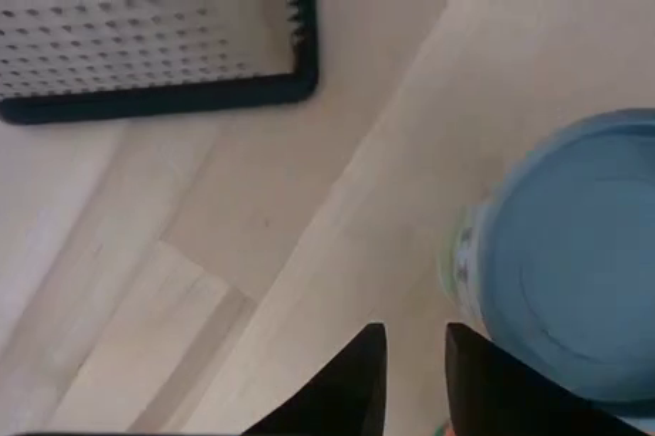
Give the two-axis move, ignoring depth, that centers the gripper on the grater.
Left 10.4 cm, up 6.6 cm.
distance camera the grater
14.0 cm.
